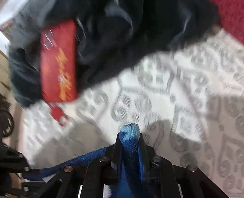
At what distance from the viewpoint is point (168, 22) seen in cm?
15.3

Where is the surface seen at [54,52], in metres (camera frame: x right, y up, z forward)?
(-0.138, 0.095, 0.193)

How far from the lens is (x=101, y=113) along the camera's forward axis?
17.0 centimetres

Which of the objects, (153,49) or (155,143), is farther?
(153,49)

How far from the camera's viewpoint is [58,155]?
0.513ft

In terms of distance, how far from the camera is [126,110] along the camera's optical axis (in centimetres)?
16.1

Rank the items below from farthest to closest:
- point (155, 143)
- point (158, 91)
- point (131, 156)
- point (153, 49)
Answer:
1. point (153, 49)
2. point (158, 91)
3. point (155, 143)
4. point (131, 156)

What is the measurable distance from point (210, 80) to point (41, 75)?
12.61 inches

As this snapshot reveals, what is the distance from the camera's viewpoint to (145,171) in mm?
66

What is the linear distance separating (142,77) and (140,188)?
0.489ft

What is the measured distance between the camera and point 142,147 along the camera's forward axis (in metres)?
0.09

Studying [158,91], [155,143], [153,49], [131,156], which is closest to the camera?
[131,156]

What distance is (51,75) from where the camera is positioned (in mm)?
205

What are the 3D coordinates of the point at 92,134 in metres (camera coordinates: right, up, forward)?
(-0.044, -0.051, 0.160)

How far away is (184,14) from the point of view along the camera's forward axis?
0.457 ft

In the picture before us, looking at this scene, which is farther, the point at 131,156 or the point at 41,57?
the point at 41,57

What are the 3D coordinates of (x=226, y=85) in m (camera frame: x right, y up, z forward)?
(0.161, 0.026, 0.127)

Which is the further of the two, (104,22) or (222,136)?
(104,22)

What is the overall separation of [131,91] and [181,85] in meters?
0.07

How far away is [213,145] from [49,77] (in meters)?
0.30

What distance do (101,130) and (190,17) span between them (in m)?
0.24

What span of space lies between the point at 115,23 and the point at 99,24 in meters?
0.03

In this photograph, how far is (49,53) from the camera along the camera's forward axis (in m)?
0.19
